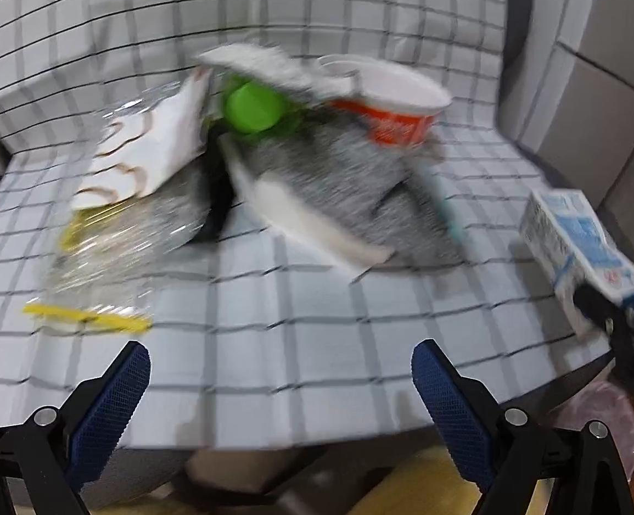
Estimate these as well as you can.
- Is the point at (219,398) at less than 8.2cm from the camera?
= no
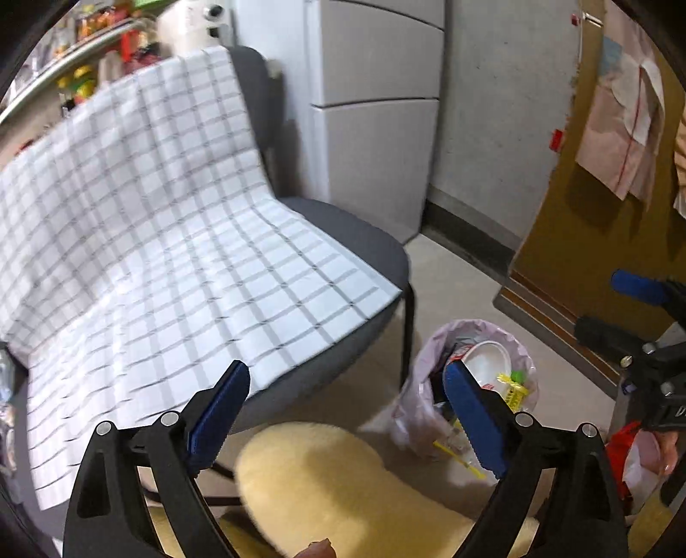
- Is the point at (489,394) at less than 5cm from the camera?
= no
